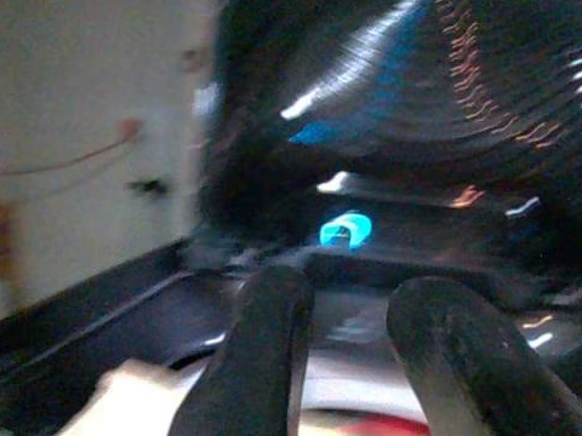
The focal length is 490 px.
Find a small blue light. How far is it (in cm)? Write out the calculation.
Position in the image: (358, 224)
Edge pixels: (320, 230), (371, 230)
Span in pixels = 371 - 320 = 51 px
True span ≈ 5.6 cm
Depth = focal length · true span / span in pixels = 490 · 5.6 / 51 = 53.8 cm
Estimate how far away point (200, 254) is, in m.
0.568
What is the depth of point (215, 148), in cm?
55.1
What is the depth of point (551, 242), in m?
0.517
